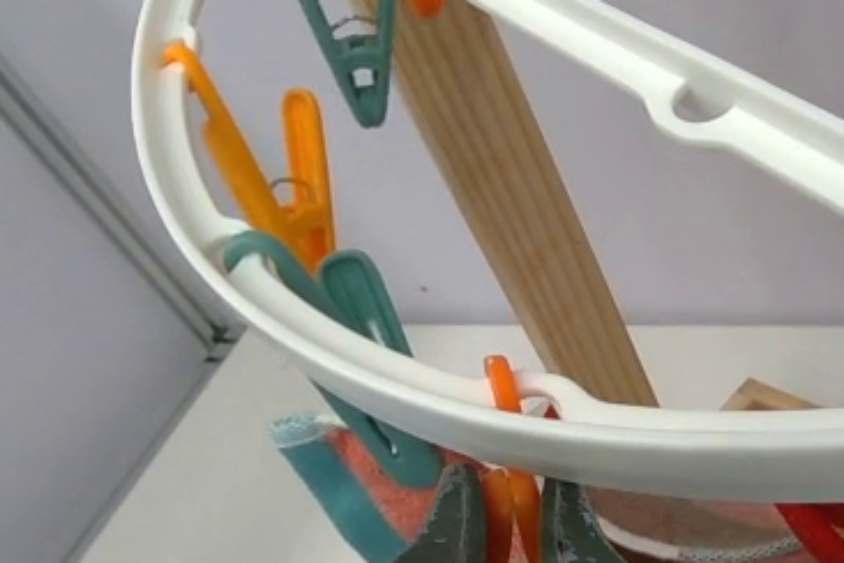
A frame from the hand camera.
Which side of the fingers is the teal clothespin at (413, 462) on, and how far over? Answer: left 21 millimeters
What is the forward (approach-axis) distance from the jaw tips to the teal clothespin at (413, 462)? Answer: 16 millimeters
